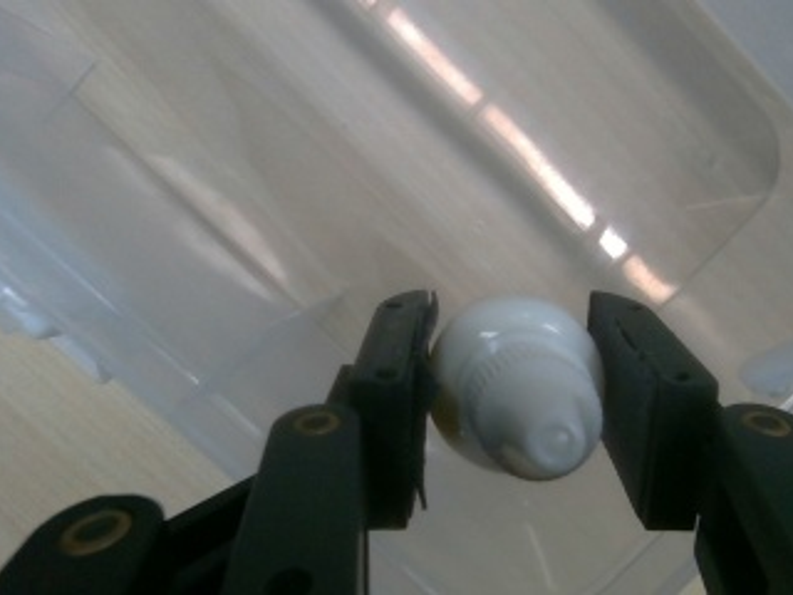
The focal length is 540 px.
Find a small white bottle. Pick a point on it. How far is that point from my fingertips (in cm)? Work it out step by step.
Where the fingertips would meet: pixel (500, 328), depth ≈ 11.2 cm
Small white bottle: pixel (516, 383), depth ≈ 7.6 cm
Forward = object depth − fingertip depth = 7.6 − 11.2 = -3.6 cm
Right of the fingertips ≈ 0.0 cm
Down from the fingertips ≈ 0.6 cm
Distance = √(forward² + right² + down²) = √((-3.6)² + 0.0² + 0.6²) = 3.6 cm
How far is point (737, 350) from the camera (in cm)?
21.1
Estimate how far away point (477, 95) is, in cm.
19.7
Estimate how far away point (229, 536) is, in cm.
6.5
